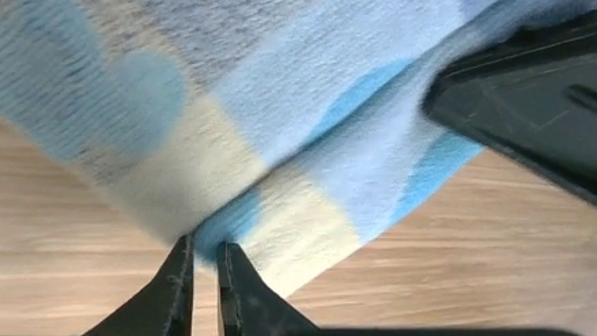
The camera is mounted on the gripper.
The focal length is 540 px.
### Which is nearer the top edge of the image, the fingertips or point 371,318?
The fingertips.

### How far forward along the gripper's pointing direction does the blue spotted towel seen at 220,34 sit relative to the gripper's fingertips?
~1.6 centimetres.

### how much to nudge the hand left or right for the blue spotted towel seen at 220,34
0.4 centimetres right.

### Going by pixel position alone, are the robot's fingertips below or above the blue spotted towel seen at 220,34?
Below.

